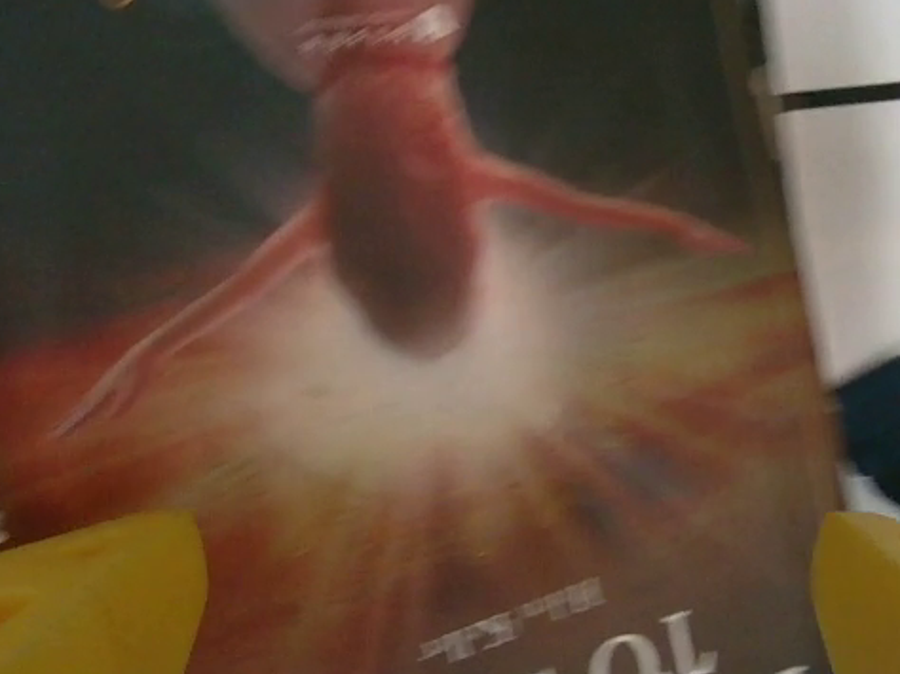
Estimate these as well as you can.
Q: What is the remaining forward travel for the fingers to reach the red dancer cover at [407, 289]? No need to be exact. Reply in plain English.
A: For the fingertips to be even with the red dancer cover at [407, 289], the arm must advance 0.04m.
Q: Relative to where the hand is now, is the red dancer cover at [407, 289] left or right? Reply in plain English.
A: The red dancer cover at [407, 289] is positioned to the gripper's left.
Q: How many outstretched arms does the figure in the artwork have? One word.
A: Two
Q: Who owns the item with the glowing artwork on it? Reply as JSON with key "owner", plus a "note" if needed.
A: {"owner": null, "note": "can't tell from the photo"}
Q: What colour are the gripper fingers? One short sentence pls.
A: The gripper fingers are yellow.
